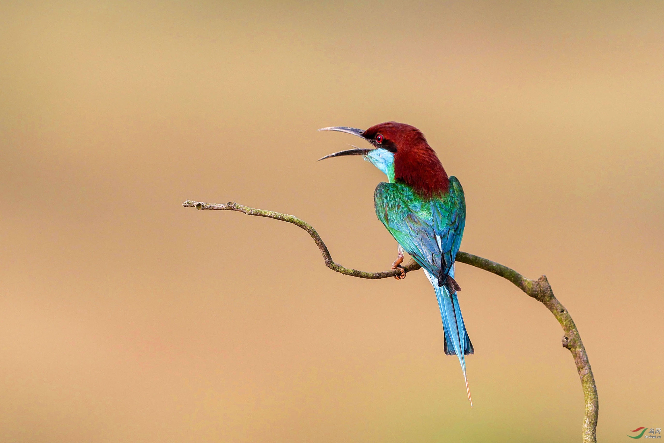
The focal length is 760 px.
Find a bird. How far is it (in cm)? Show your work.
Pixel: (418, 215)
Edge pixels: (384, 123), (472, 404)
Apparent span = √((472 - 384)² + (404 - 123)²) = 294 px
True span ≈ 22.5 cm
Distance from the camera = focal length × true span / apparent span = 760 × 22.5 / 294 = 58.2 cm
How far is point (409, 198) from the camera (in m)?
0.58
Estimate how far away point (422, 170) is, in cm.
59.7
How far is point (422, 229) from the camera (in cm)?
56.6
